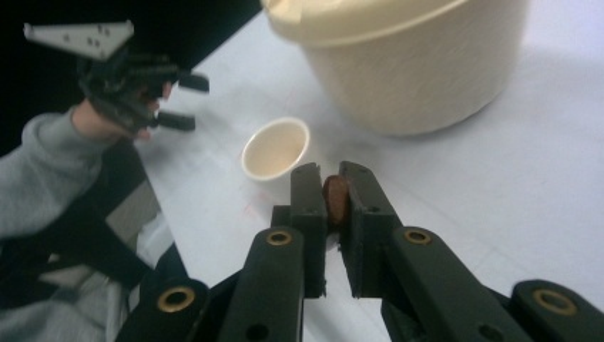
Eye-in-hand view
What distance separates the surface at column 185, row 27 from the camera? -> 1170 mm
What distance separates the surface at column 336, row 86 from the camera? -> 252 mm
What distance separates the surface at column 363, row 308 from the camera? -> 222 mm
What distance separates the surface at column 334, row 57 from the camera? -> 217 mm
What distance separates the surface at column 197, row 204 from the camera? -> 363 mm
